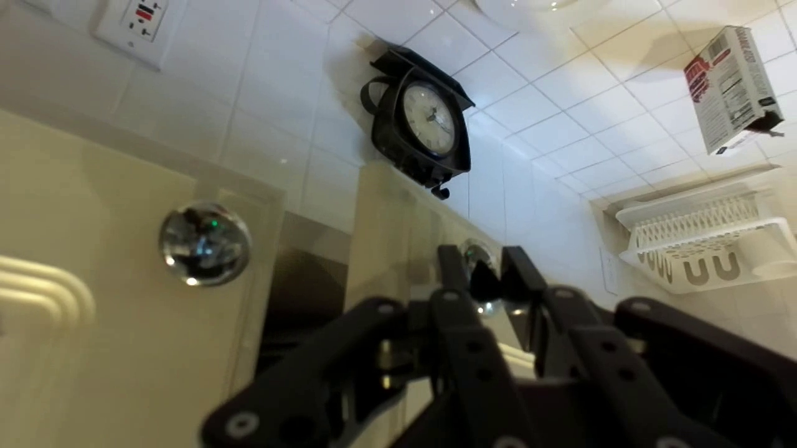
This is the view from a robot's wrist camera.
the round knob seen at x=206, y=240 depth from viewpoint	16.3 centimetres
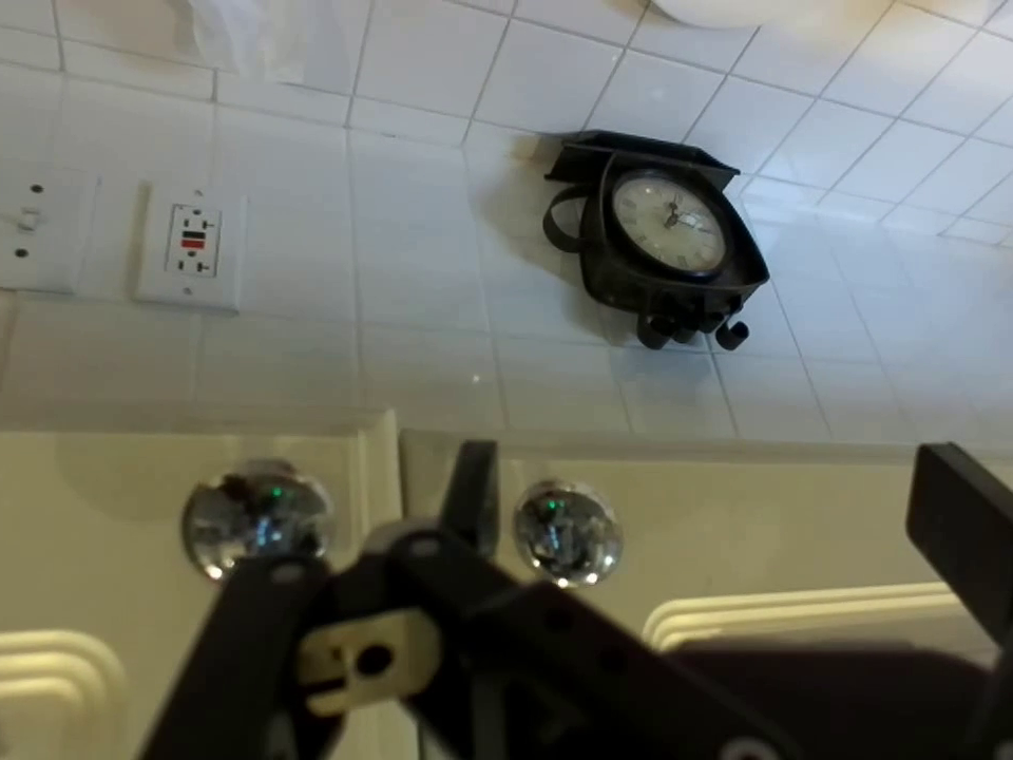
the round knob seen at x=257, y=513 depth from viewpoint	17.3 centimetres
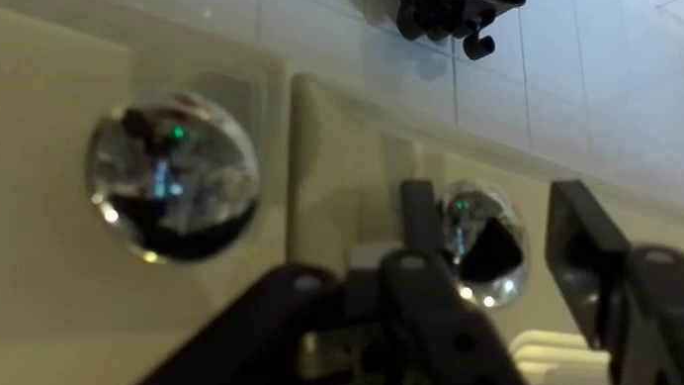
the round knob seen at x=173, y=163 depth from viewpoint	12.7 centimetres
